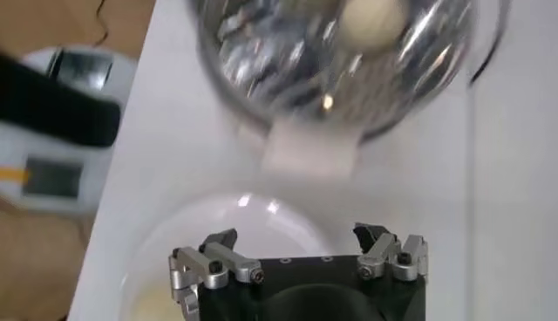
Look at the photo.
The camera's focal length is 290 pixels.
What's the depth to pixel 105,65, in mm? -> 1000
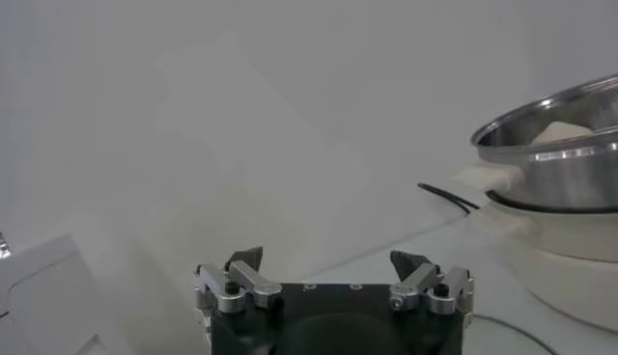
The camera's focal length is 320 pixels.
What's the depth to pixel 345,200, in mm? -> 701
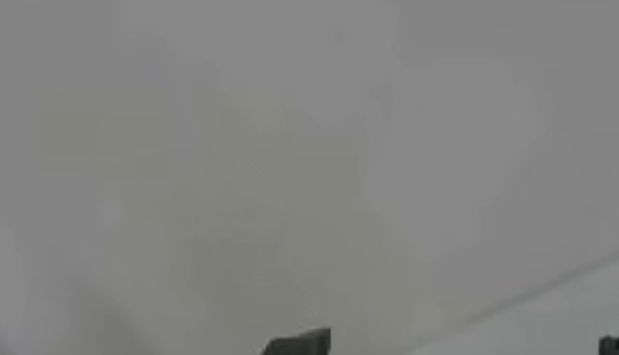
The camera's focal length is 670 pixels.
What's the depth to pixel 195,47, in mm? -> 708
